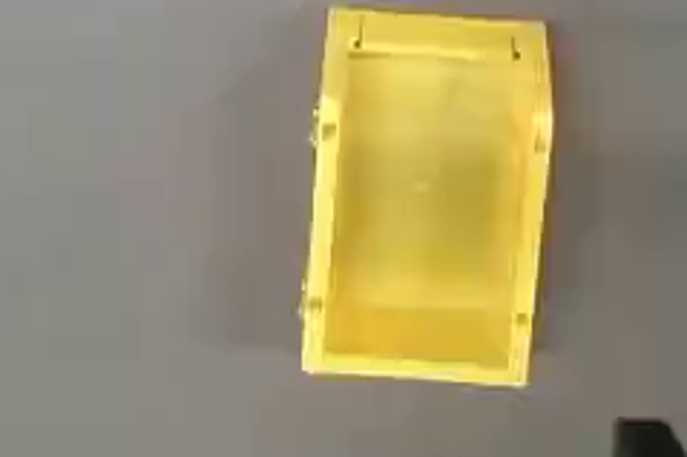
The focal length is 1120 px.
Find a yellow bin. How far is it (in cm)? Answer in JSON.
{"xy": [435, 110], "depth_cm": 61.0}
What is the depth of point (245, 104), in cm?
61.4
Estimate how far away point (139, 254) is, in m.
0.627
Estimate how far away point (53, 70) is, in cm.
61.2
